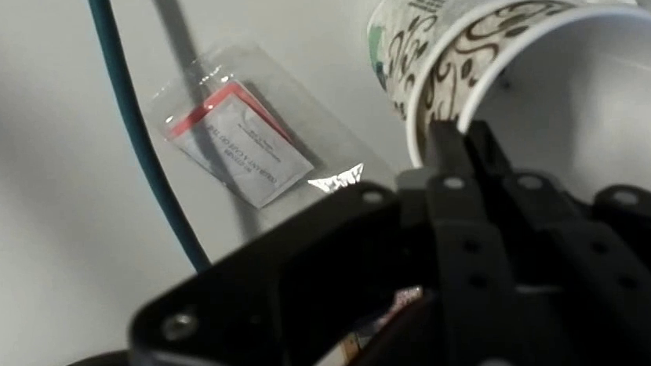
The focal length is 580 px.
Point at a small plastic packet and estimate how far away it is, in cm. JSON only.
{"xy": [234, 111], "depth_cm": 30.0}
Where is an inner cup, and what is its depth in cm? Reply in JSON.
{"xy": [594, 98], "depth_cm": 21.3}
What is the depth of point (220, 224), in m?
0.330
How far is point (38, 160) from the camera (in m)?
0.296
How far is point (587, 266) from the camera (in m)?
0.092
